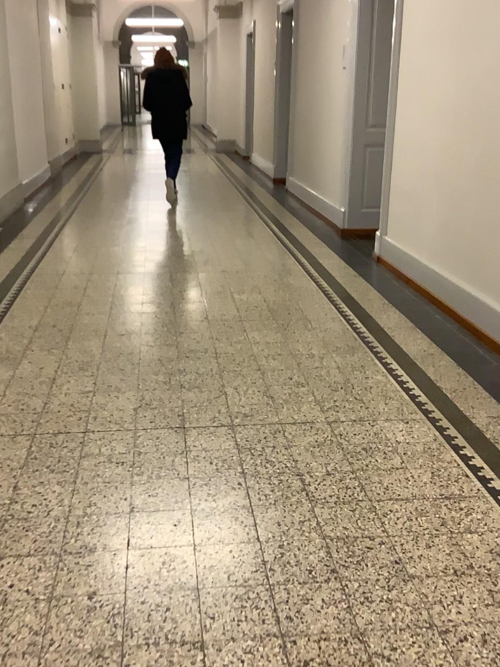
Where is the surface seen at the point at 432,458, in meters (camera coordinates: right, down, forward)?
(0.67, 0.46, 2.74)

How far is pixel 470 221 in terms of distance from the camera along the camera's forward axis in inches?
165

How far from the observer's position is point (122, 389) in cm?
328

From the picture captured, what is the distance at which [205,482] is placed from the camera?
8.39 ft

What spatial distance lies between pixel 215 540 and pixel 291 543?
23cm

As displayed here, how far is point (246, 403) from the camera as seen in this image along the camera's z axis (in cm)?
318

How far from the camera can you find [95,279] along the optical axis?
493 centimetres

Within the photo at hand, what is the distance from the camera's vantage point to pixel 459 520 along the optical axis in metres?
2.36

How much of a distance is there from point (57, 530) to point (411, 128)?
3633mm

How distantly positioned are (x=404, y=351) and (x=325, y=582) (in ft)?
6.20

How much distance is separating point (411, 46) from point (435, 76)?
0.31m

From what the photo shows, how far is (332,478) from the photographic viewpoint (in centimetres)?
260

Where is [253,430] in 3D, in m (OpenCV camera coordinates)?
(0.01, 0.39, 2.93)

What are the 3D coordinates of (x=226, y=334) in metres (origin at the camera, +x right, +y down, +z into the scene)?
(-0.13, 0.01, 3.99)

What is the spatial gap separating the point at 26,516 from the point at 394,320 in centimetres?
254

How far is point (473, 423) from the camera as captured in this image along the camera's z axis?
119 inches

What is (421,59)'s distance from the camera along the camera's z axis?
4.64 m

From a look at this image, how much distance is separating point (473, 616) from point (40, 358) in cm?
238
